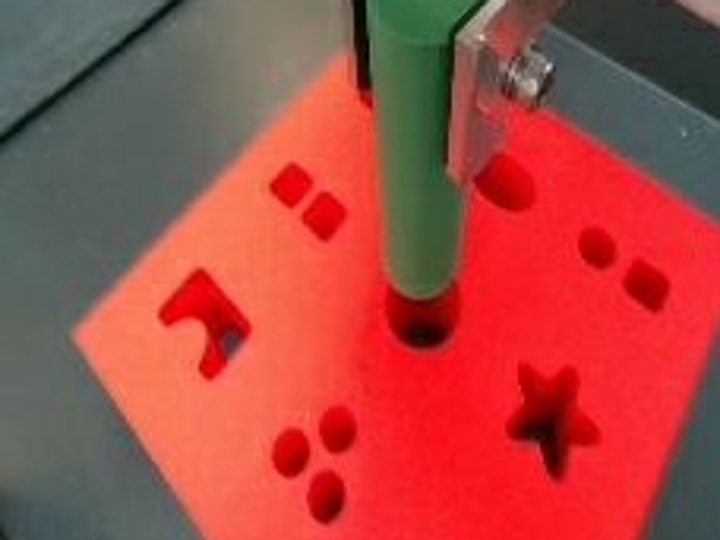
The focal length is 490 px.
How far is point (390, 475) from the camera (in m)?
0.192
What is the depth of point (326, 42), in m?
0.382
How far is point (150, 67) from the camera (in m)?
0.376
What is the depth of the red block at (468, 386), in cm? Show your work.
True span ≈ 24.3 cm
Edge pixels: (139, 262), (665, 460)
Span in pixels = sqrt((665 - 139)^2 + (460 - 262)^2) = 562 px
Depth = focal length * true span / span in pixels = 490 * 24.3 / 562 = 21.2 cm
